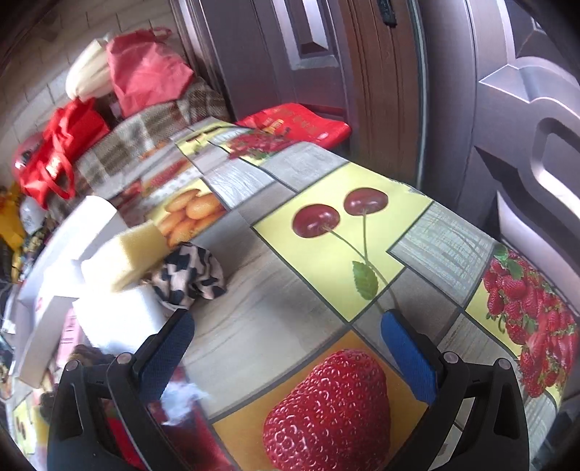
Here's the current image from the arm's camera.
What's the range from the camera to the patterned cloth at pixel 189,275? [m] Estimated at 0.132 m.
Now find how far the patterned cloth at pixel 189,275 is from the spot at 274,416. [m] Just about 0.099 m.
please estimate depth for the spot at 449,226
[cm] Close to 13.7 cm.
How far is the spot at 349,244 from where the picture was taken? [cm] The spot at 349,244 sits about 15.5 cm away.
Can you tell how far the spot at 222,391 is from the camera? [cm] About 10.7 cm.
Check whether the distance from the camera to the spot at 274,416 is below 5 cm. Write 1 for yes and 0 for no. 0
